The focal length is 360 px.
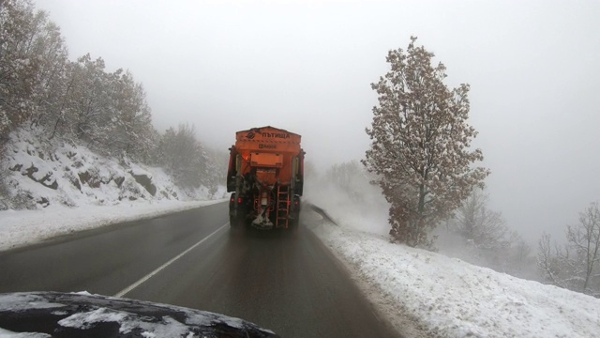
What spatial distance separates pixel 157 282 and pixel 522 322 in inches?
233

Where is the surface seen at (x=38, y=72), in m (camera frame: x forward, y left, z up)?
(15.64, 11.37, 4.18)

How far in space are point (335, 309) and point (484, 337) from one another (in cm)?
209

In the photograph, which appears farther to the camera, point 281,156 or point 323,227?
point 323,227

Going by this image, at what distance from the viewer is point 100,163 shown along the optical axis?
26094mm

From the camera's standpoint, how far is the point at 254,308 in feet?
17.7

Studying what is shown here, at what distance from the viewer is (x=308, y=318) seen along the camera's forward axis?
16.9 feet

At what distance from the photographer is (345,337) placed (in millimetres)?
4617

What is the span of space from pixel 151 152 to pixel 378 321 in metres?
43.3

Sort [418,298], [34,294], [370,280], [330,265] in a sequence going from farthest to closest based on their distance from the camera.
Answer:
[330,265] → [370,280] → [418,298] → [34,294]

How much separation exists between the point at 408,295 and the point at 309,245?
5.53 m

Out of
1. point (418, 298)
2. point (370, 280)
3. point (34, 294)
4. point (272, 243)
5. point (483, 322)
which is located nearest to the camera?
point (34, 294)

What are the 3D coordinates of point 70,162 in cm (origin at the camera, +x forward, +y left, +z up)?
(2228, 1422, 38)

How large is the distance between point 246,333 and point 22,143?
70.9ft

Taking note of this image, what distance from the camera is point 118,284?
6059 millimetres

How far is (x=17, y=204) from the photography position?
14.5 metres

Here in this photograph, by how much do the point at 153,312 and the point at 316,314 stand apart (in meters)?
3.20

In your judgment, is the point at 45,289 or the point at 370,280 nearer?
the point at 45,289

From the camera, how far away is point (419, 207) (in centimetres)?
1292

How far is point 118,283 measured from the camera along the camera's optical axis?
617cm

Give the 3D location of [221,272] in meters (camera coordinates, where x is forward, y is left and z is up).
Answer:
(7.38, 1.61, -2.13)

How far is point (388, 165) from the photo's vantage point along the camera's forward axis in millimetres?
12719

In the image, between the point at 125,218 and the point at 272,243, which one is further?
the point at 125,218
